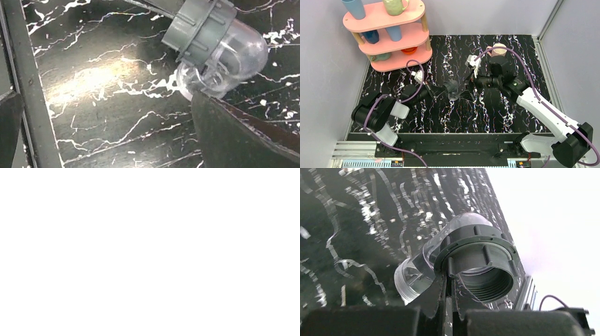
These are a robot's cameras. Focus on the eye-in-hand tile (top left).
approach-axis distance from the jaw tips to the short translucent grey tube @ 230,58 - 7 centimeters
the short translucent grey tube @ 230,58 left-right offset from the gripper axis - 10 centimeters right
